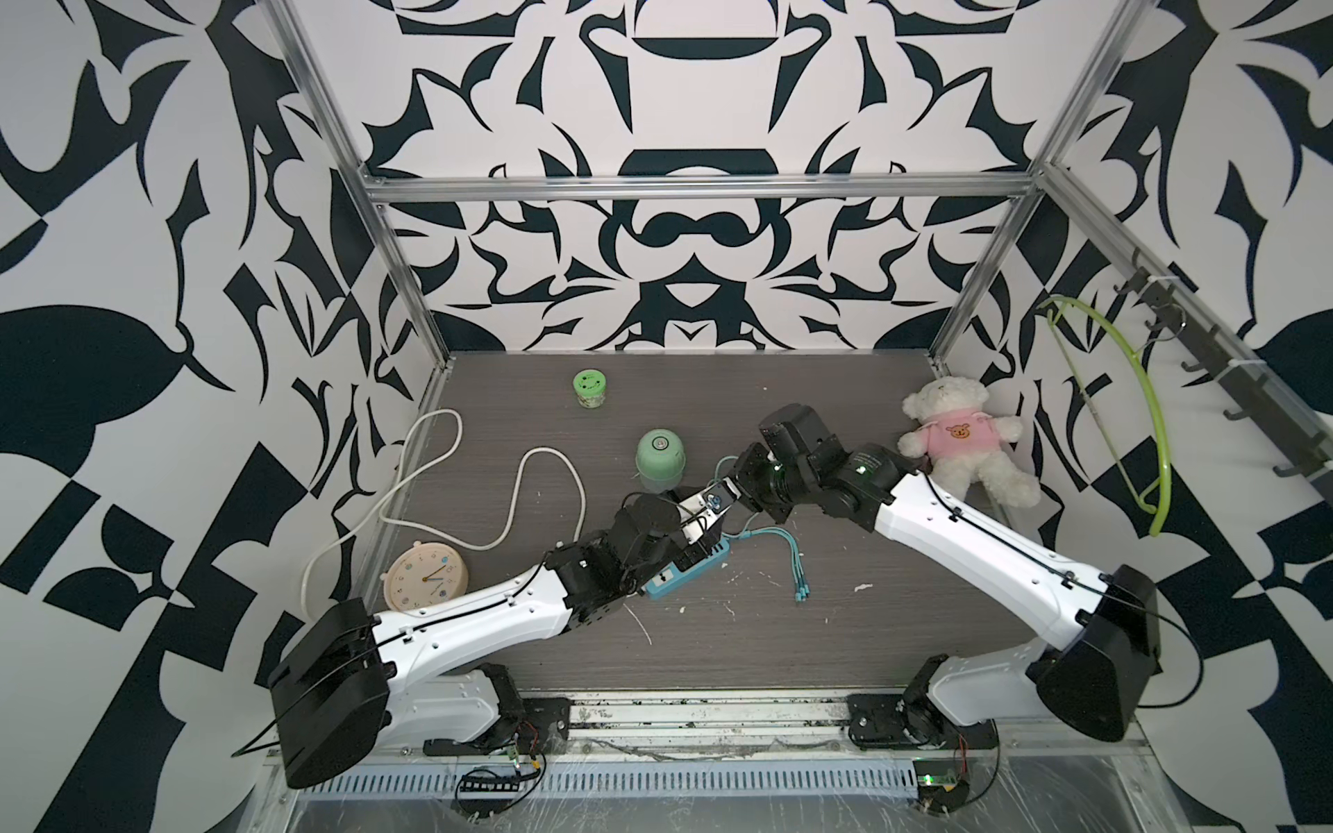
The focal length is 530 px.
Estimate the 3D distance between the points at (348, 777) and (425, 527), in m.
0.531
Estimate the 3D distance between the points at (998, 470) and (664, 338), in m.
0.721
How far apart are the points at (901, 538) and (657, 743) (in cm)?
48.0
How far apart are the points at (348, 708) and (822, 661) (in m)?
0.652
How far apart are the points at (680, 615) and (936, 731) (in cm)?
38.0
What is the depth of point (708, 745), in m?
0.744
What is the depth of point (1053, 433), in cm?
91.2
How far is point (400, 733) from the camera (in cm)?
49.9
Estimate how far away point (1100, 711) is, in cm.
42.2
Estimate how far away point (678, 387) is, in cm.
116.9
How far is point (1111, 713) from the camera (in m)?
0.413
